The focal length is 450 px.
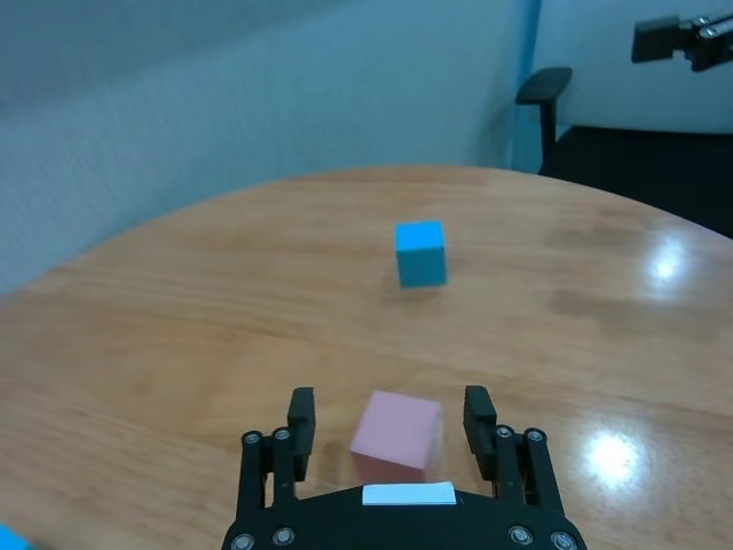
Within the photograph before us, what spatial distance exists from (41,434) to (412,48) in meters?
0.732

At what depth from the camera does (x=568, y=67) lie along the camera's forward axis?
42.88 inches

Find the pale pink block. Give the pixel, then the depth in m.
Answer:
(395, 438), 0.177 m

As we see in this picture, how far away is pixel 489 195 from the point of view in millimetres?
366

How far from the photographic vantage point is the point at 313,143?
61.6cm

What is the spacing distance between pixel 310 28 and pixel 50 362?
1.555 ft

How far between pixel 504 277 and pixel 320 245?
14.0 cm

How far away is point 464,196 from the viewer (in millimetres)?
370

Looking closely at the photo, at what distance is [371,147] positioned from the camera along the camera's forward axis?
0.726 meters

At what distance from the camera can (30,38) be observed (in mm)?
337

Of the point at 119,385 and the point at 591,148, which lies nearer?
the point at 119,385

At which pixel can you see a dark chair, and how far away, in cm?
[545,91], 97.2 cm

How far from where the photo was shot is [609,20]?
996mm

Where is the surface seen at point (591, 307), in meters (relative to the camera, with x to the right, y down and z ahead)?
(0.131, 0.016, 0.254)

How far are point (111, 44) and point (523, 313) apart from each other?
399 mm

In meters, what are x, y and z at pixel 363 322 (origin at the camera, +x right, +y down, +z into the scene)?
(0.001, 0.026, 0.275)

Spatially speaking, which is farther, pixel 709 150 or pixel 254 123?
pixel 709 150

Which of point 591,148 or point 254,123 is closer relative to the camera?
point 254,123

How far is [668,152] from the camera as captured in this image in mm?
1010
